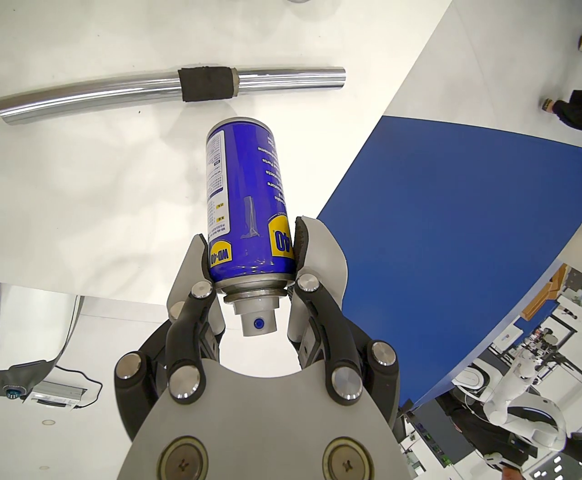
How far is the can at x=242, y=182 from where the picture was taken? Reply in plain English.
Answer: The can at x=242, y=182 lies at roughly 11.1 cm from the camera.
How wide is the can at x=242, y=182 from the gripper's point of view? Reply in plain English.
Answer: Measured across, the can at x=242, y=182 comes to 4.0 cm.
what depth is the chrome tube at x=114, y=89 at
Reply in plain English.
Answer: Relative to the camera, the chrome tube at x=114, y=89 sits at a depth of 12.5 cm.
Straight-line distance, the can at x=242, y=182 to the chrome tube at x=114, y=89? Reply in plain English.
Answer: A straight line from the can at x=242, y=182 to the chrome tube at x=114, y=89 would be 10.3 cm long.
